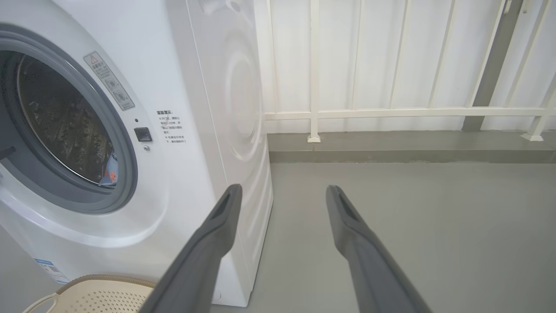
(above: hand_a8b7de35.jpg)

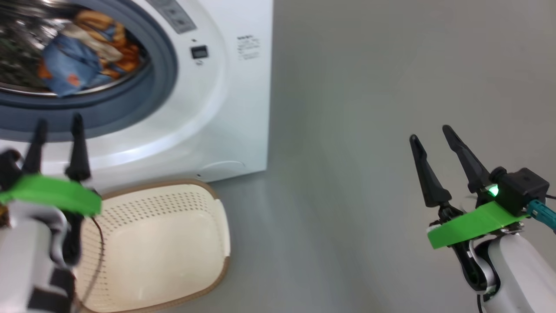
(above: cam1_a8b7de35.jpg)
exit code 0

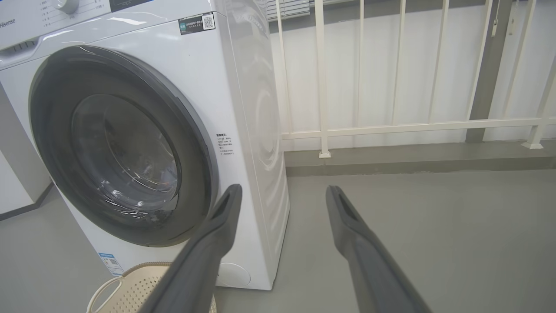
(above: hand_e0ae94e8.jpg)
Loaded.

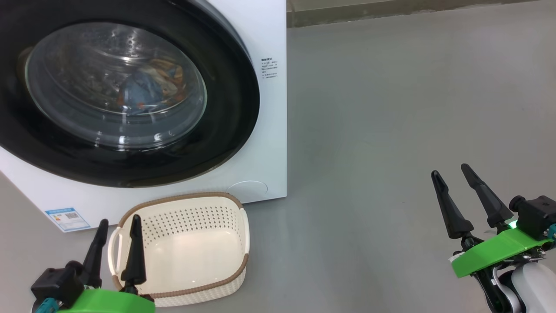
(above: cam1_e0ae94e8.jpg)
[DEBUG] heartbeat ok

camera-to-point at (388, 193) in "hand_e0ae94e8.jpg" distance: 104.8 centimetres
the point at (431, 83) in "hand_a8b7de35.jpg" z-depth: 106.4 centimetres
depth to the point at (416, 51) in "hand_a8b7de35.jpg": 100.9 centimetres
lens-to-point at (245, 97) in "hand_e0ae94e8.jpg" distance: 46.1 centimetres
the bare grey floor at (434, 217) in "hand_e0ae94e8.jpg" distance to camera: 84.5 centimetres
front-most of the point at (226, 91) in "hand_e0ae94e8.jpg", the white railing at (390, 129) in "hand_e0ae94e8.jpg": the point at (226, 91) in "hand_e0ae94e8.jpg"
